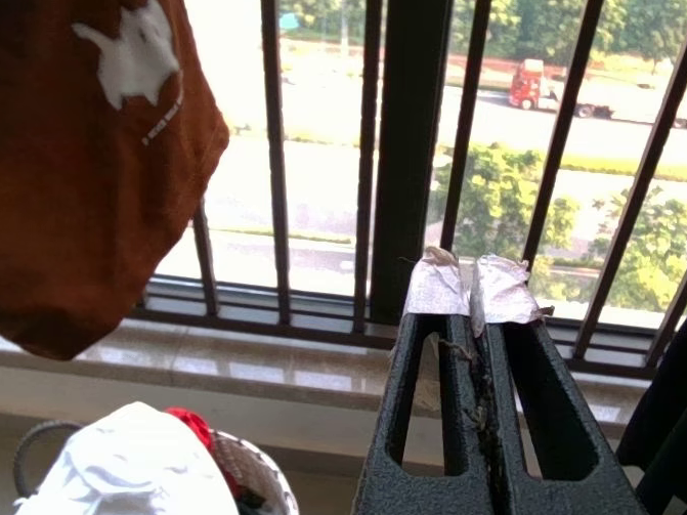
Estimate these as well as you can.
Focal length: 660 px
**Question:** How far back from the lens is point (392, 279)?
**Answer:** I'd estimate 1.12 meters.

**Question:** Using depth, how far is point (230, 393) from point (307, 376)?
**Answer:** ~0.14 meters

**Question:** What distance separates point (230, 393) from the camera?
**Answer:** Depth: 1.21 meters.

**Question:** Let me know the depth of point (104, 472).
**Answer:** Roughly 0.65 meters.

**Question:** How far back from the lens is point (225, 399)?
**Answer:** About 1.22 meters from the camera.

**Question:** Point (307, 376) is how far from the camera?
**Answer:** Looks like 1.18 meters.

